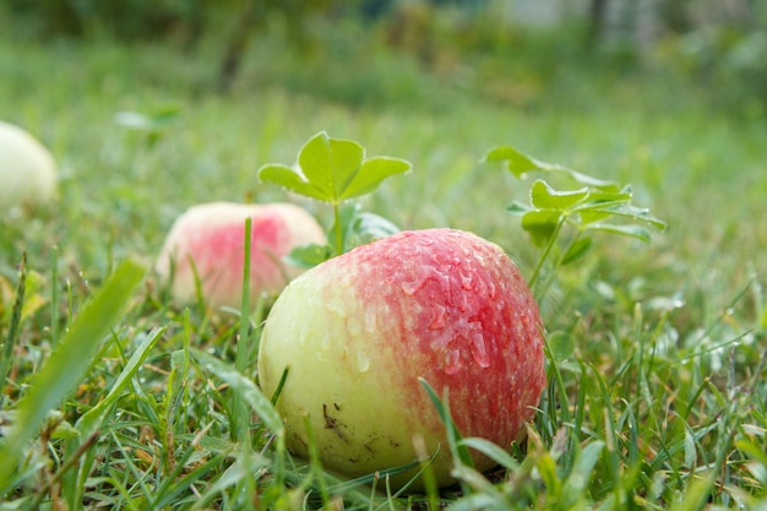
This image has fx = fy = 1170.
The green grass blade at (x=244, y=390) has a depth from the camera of 0.26 m.
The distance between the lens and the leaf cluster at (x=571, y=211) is 0.31 m.
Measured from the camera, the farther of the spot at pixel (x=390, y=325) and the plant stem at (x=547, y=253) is the plant stem at (x=547, y=253).
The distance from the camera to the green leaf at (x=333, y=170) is 0.32 m.
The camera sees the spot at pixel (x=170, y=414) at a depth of 0.29 m.
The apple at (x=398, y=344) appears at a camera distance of 0.27 m.
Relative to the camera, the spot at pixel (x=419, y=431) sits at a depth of 0.27 m.
